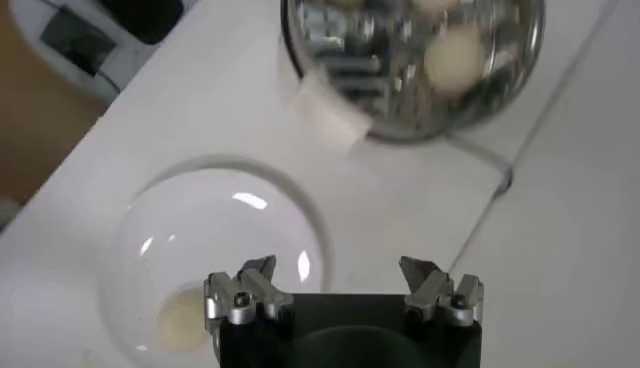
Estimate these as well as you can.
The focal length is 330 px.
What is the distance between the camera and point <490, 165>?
61.1 centimetres
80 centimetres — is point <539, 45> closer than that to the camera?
yes
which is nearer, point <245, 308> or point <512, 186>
point <245, 308>
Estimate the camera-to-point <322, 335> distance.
13.4 centimetres
